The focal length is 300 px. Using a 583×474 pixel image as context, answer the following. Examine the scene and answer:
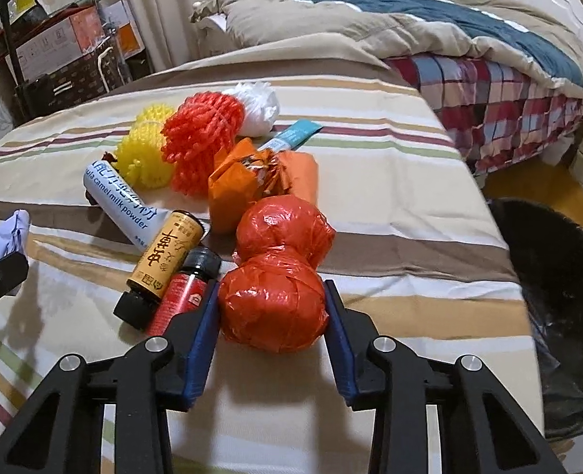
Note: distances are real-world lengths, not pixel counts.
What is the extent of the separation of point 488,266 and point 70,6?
4.743 feet

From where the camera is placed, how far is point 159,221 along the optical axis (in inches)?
6.63

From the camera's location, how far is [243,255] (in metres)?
0.13

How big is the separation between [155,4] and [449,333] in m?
2.08

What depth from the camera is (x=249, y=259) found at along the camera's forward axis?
11.7 cm

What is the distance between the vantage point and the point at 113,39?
106.5cm

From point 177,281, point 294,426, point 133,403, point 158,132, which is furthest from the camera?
point 158,132

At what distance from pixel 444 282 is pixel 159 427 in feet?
0.49

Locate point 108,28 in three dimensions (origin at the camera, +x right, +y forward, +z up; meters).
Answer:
(-0.975, 1.073, 1.115)

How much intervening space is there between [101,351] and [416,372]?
6.12 inches

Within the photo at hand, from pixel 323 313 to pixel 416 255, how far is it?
8.6cm

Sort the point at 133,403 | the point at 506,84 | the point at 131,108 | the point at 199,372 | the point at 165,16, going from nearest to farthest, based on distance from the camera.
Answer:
the point at 133,403 < the point at 199,372 < the point at 131,108 < the point at 506,84 < the point at 165,16

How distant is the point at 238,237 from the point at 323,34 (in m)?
0.35

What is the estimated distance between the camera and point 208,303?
102mm

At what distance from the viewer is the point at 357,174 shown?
0.692 feet

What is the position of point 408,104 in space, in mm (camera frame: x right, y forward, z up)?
(131, 285, 142)

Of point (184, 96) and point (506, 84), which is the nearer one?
point (184, 96)

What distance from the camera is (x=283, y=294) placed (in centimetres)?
10.1

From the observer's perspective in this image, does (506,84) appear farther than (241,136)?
Yes

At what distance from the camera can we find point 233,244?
0.583ft

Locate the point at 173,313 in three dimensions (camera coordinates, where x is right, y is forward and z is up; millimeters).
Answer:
(-53, 126, -36)

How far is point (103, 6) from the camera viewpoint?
3.191 feet

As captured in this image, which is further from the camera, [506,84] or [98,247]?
[506,84]
